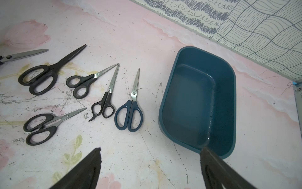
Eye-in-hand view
**what's the side-to-side gap from the fingers to the teal storage box @ (201,101)
A. 6 inches to the left
B. 6 inches to the right**
B.

**What's the along-axis gap between the gripper tips and the teal storage box @ (201,101)?
A. 2 inches
B. 8 inches
C. 16 inches
D. 4 inches**
B.

